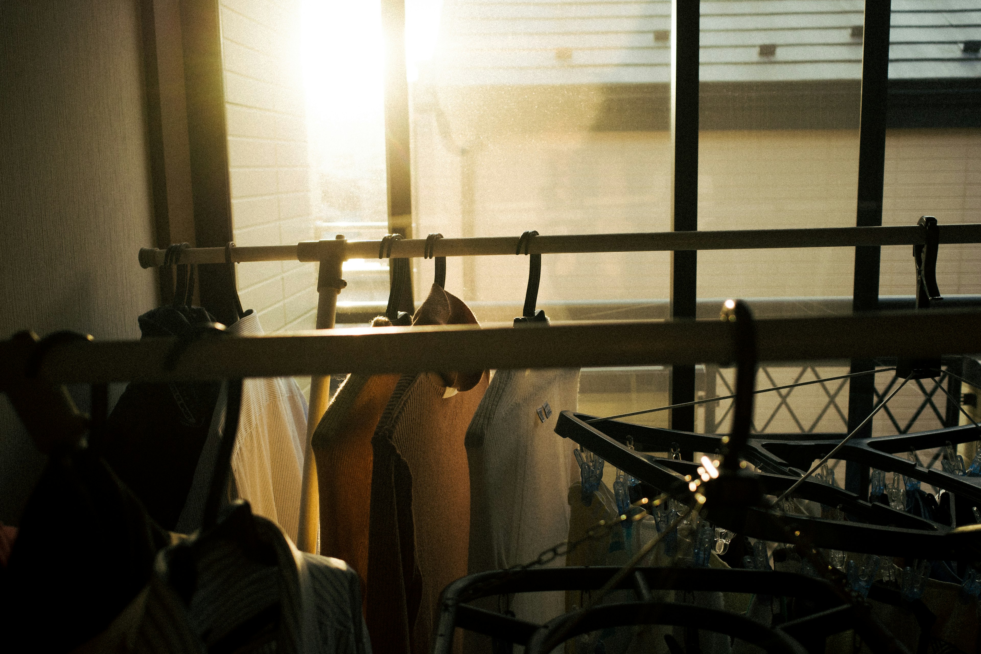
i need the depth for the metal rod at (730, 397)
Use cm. 101.2 cm
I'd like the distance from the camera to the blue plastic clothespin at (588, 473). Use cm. 100.8 cm
